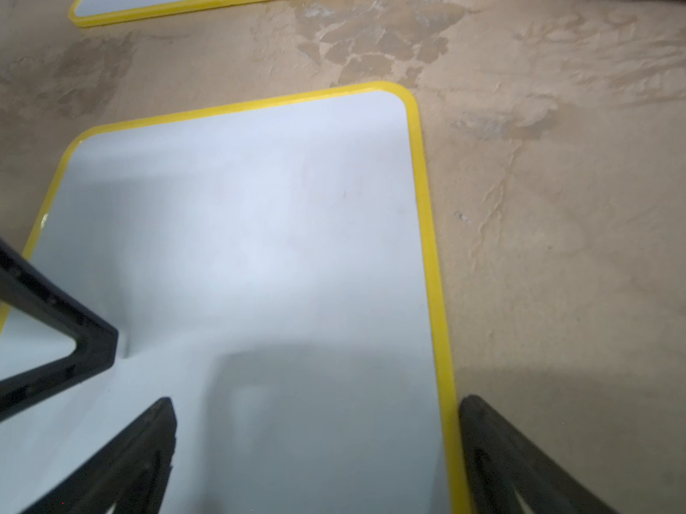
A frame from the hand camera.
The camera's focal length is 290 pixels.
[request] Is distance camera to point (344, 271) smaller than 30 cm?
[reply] yes
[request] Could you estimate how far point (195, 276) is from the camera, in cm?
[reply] about 13.5 cm
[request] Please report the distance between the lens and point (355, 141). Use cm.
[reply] about 15.2 cm
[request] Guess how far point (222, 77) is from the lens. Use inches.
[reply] about 7.2 in
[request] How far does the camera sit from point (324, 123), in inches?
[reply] about 6.2 in
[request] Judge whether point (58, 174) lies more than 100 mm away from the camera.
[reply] yes
